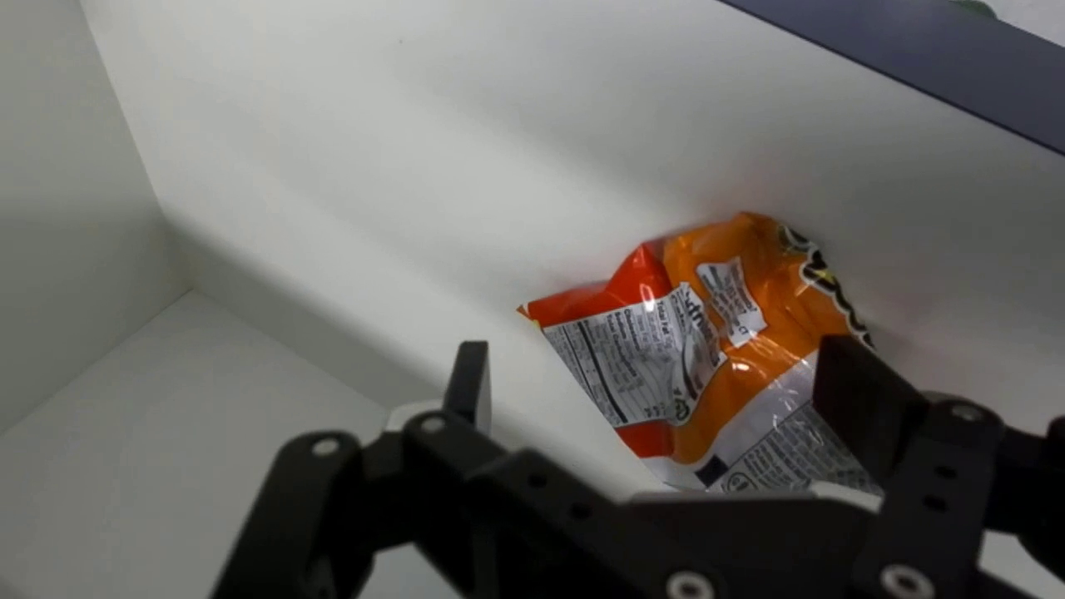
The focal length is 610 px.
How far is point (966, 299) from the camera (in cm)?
17.1
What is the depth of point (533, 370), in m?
0.30
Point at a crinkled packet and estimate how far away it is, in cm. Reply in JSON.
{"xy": [686, 339], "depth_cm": 19.7}
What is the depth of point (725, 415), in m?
0.20
